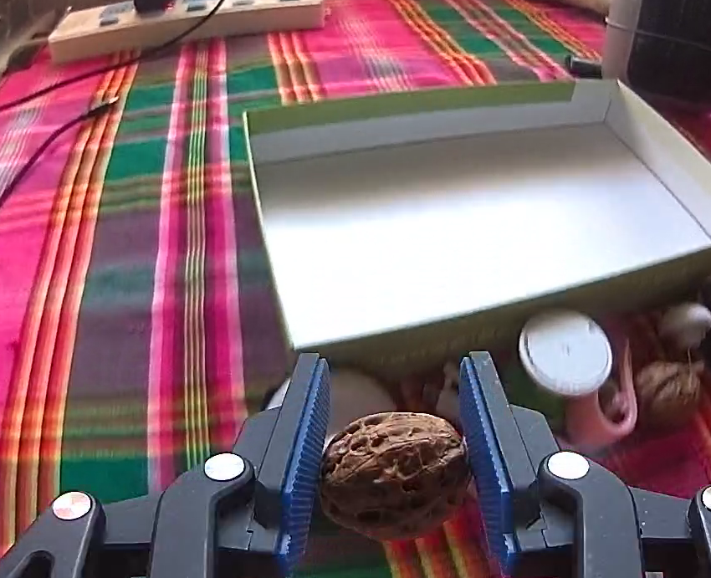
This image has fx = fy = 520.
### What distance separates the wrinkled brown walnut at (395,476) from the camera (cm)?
About 9.9 centimetres

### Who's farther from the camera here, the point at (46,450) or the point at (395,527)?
The point at (46,450)

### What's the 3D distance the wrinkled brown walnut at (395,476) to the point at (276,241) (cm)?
About 15.5 centimetres

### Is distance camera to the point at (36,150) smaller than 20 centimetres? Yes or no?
No

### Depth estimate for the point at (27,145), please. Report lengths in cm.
About 29.1 centimetres

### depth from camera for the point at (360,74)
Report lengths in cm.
About 34.6 centimetres

